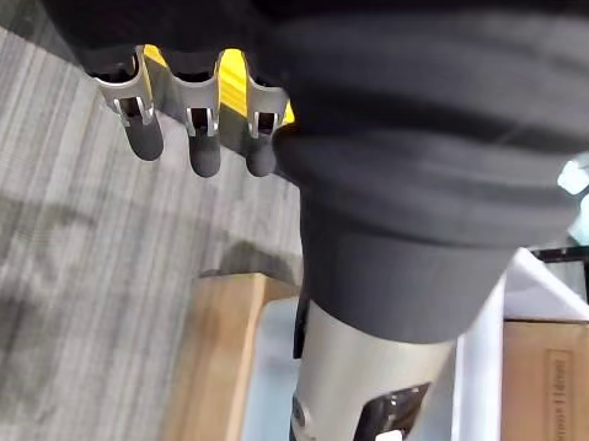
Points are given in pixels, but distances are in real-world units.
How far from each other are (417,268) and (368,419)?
4.9 centimetres

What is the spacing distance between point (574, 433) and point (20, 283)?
1.950 feet

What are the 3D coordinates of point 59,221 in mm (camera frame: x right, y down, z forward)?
(-337, 2, 520)

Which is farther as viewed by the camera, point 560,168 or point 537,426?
point 537,426

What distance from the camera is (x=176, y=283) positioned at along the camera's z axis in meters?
0.62

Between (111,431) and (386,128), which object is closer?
(386,128)

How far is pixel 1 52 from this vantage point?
500mm

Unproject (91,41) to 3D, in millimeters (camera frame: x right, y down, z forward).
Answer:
(-48, -42, 86)

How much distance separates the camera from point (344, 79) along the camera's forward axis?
6.2cm

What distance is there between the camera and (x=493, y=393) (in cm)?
25.7

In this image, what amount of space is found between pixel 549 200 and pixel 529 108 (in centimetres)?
1.9

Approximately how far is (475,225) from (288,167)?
0.117 feet

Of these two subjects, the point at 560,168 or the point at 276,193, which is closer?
the point at 560,168

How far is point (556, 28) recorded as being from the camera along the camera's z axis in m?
0.05

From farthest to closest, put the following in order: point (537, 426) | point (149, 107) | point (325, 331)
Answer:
point (537, 426), point (149, 107), point (325, 331)

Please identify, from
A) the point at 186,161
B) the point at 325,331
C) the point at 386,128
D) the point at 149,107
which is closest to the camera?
the point at 386,128

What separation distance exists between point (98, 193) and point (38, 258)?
0.12m

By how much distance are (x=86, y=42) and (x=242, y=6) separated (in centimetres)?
4.6

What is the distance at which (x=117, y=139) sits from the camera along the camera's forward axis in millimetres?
590

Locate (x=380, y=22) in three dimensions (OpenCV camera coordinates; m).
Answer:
(0.013, -0.029, 0.056)

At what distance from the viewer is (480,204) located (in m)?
0.06

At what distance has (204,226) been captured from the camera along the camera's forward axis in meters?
0.68

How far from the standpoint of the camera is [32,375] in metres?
0.48
